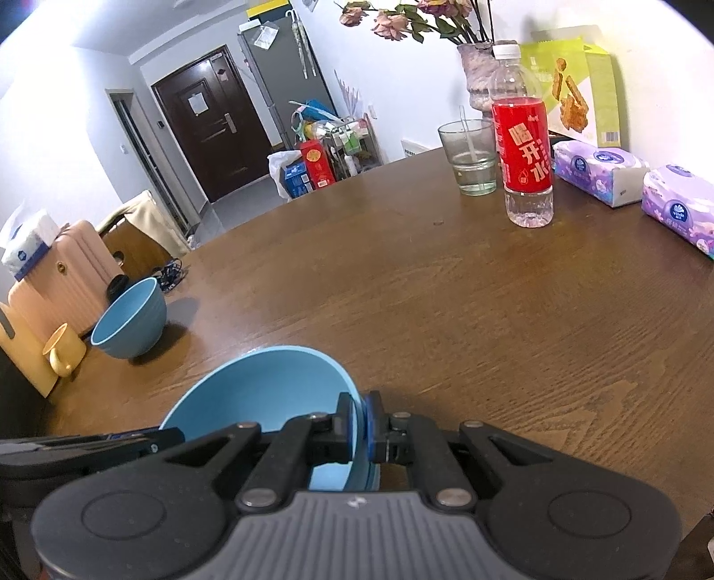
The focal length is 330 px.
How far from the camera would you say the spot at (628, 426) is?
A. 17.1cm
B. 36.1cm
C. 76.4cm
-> A.
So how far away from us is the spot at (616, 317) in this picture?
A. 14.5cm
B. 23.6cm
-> B.
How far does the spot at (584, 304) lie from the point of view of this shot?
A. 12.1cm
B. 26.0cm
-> B.
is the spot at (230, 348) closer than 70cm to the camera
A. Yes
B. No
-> A.
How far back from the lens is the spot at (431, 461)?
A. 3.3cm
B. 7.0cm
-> B.
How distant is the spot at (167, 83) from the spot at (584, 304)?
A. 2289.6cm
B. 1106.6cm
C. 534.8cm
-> C.
